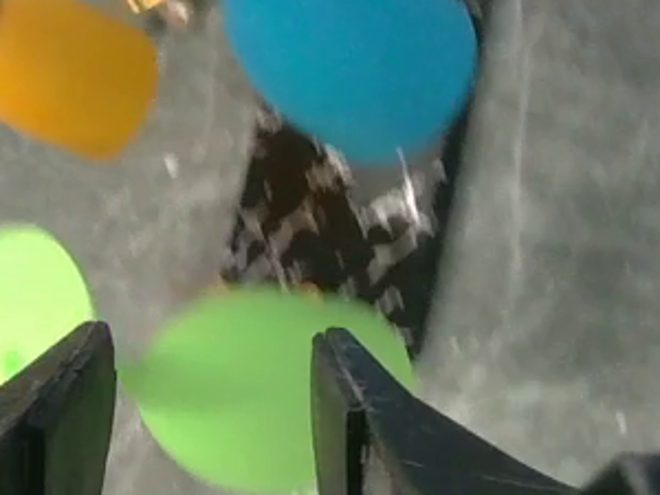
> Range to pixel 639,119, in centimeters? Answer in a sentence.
Pixel 639,119 lies at roughly 45.7 cm from the camera.
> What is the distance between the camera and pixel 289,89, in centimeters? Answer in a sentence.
Pixel 289,89 appears at a camera distance of 32.8 cm.
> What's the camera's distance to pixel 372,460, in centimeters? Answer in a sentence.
Pixel 372,460 appears at a camera distance of 8.9 cm.
